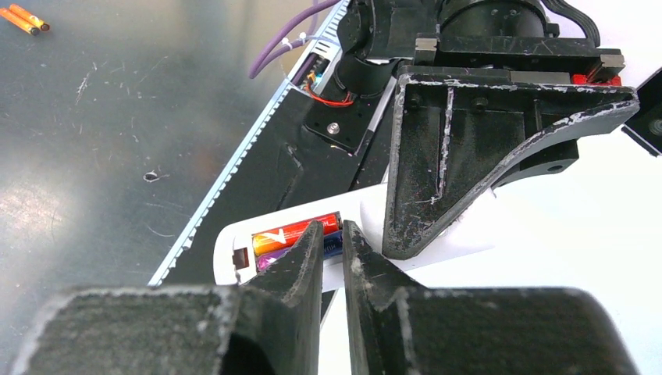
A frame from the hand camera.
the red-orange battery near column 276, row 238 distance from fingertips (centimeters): 3.1
